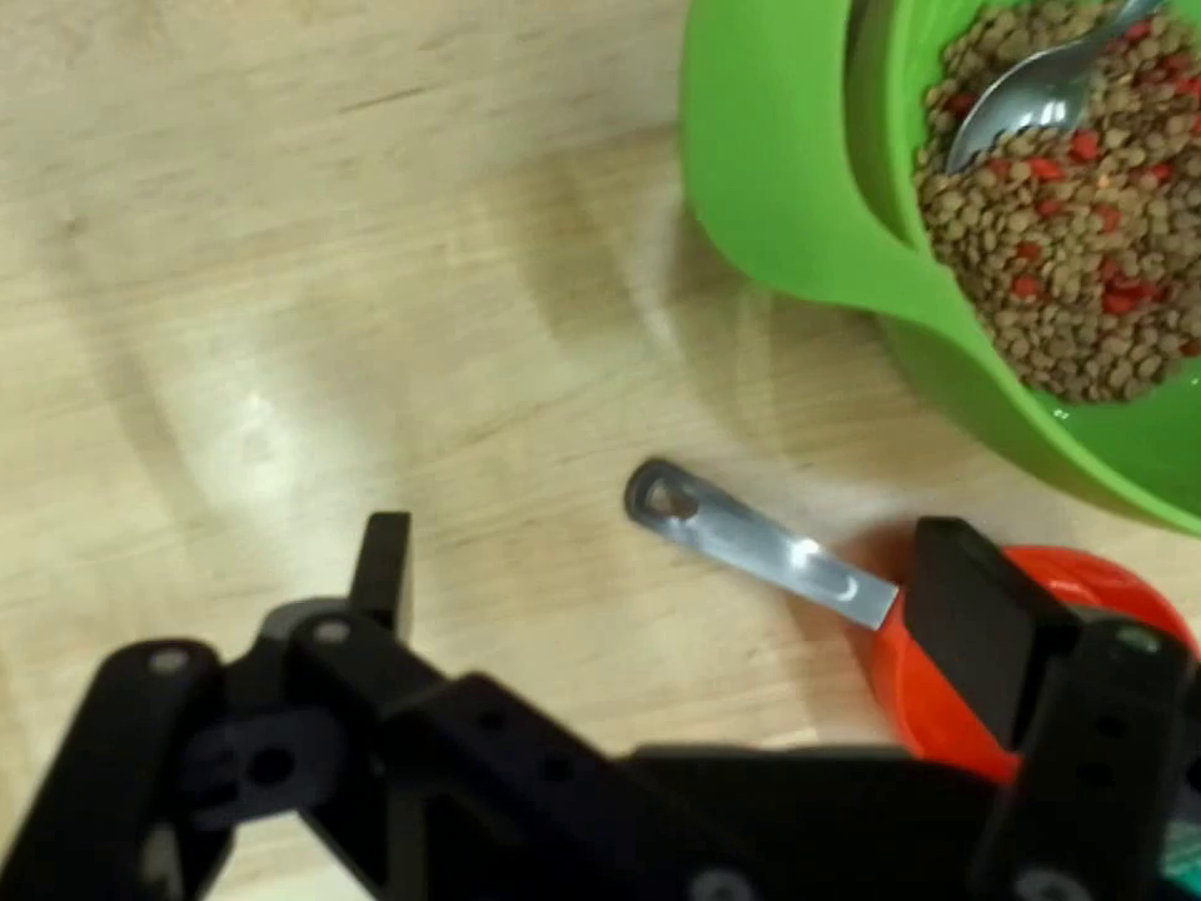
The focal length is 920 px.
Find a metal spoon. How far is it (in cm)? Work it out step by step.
Location: (1033, 100)
Endpoints: (1036, 53), (1078, 126)
Apparent size = √((1078 - 1036)² + (126 - 53)²) = 84 px
Actual size ≈ 2.3 cm
Depth = focal length × actual size / apparent size = 920 × 2.3 / 84 = 25.2 cm
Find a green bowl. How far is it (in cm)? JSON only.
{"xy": [777, 164], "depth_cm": 18.3}
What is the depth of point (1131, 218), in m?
0.258
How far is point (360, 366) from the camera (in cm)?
26.3
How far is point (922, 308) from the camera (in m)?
0.180
